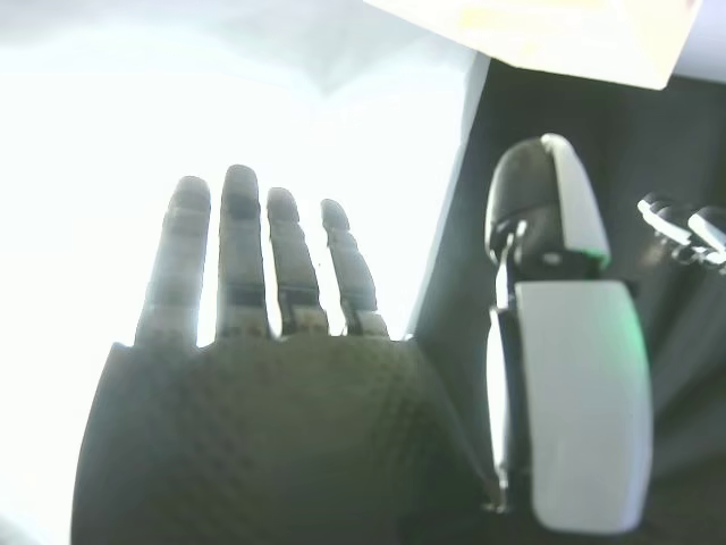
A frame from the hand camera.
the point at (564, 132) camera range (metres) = 0.799
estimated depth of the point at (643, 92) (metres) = 0.737
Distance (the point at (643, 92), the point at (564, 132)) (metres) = 0.159
